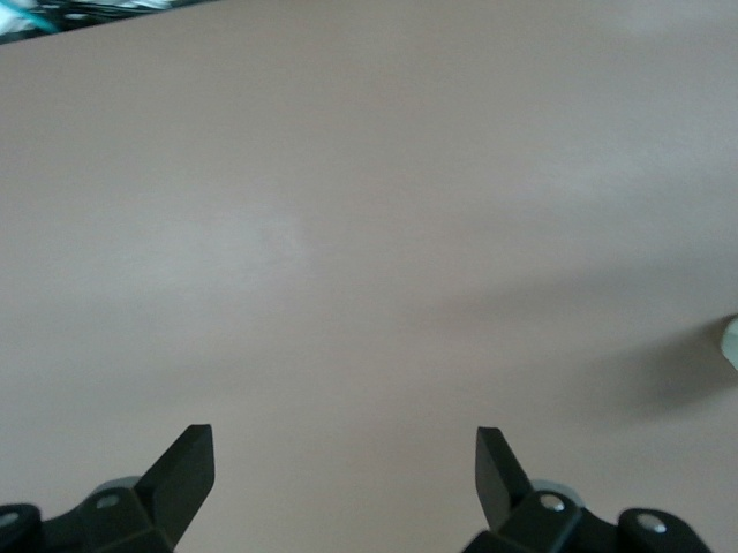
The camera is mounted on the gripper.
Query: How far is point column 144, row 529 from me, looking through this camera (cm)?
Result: roughly 8.9 cm
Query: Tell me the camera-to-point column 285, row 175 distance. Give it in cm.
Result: roughly 46.5 cm
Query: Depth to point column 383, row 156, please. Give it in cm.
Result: roughly 45.8 cm
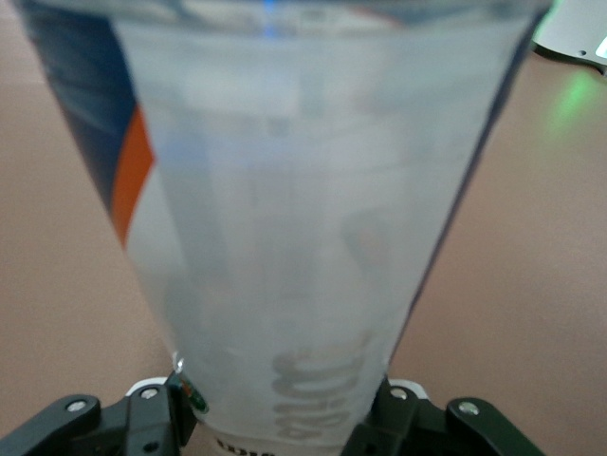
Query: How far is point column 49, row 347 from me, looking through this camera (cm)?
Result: roughly 21.5 cm
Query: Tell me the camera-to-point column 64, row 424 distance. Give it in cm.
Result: roughly 9.8 cm
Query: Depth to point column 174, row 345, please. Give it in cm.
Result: roughly 9.4 cm
